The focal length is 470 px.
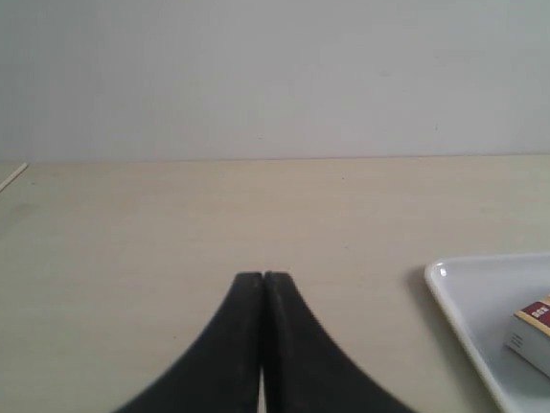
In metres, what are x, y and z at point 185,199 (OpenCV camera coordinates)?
(-0.110, -0.008, 0.577)

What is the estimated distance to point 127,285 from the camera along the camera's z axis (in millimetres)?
438

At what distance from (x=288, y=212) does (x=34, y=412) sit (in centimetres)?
31.6

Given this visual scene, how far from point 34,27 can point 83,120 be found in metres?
0.128

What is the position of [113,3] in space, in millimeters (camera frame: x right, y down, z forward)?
(-193, -242, 550)

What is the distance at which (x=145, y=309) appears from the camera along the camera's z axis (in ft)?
1.342

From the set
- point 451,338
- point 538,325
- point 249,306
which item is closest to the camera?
point 249,306

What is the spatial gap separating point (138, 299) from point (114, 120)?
310 millimetres

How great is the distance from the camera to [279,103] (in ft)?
2.061

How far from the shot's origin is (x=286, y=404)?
0.066 meters

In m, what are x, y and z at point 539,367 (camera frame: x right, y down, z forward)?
(0.186, 0.113, 0.346)

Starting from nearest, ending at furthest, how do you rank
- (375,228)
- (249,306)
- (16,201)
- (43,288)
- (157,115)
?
1. (249,306)
2. (43,288)
3. (375,228)
4. (16,201)
5. (157,115)

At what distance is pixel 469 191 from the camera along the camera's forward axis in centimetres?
59.0

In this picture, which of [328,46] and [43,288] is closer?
[43,288]

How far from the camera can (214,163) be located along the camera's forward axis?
2.198 ft

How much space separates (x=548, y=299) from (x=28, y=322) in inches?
16.28

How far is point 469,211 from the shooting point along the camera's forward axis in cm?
54.9

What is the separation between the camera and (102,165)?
2.189 feet

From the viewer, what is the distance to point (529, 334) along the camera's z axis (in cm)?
34.8

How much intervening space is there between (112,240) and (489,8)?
20.17 inches

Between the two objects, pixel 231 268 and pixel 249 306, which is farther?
pixel 231 268

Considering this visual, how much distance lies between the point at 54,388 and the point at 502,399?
30.7 centimetres

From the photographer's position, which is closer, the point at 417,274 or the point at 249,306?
the point at 249,306
